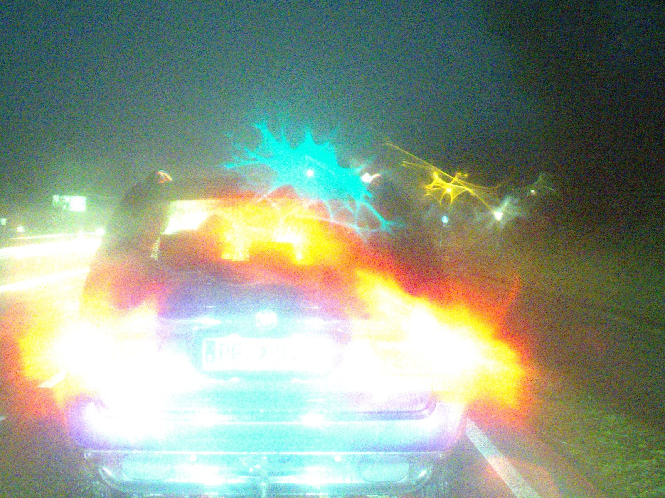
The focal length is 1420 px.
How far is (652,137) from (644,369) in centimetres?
2199

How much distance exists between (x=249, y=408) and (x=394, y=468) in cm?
65

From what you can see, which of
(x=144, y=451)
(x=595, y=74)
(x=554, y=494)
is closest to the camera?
(x=144, y=451)

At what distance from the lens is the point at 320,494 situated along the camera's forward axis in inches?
232

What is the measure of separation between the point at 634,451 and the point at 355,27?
4205 mm

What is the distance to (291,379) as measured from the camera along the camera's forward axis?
5819 millimetres

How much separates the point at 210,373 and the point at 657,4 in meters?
25.2

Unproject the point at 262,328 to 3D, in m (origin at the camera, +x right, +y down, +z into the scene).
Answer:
(-0.29, 0.32, 5.87)

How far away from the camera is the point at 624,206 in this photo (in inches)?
1422

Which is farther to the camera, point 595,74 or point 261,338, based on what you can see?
point 595,74

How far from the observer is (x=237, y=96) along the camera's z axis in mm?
5796

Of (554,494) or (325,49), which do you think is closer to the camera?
(325,49)

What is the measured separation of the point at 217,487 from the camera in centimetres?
580

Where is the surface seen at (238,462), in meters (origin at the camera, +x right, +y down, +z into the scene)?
(-0.38, 0.87, 5.82)

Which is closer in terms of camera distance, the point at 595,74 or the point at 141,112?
the point at 141,112

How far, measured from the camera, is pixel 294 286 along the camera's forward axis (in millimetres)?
5862

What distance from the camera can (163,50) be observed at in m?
5.83

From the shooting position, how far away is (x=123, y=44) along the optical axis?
19.7 feet

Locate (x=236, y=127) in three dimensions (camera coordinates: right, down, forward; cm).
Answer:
(-39, -49, 579)

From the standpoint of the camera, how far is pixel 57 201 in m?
5.82

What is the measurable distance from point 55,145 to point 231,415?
131 cm

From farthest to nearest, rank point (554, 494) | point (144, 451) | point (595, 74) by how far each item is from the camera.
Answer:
1. point (595, 74)
2. point (554, 494)
3. point (144, 451)

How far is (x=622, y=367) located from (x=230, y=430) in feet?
30.2
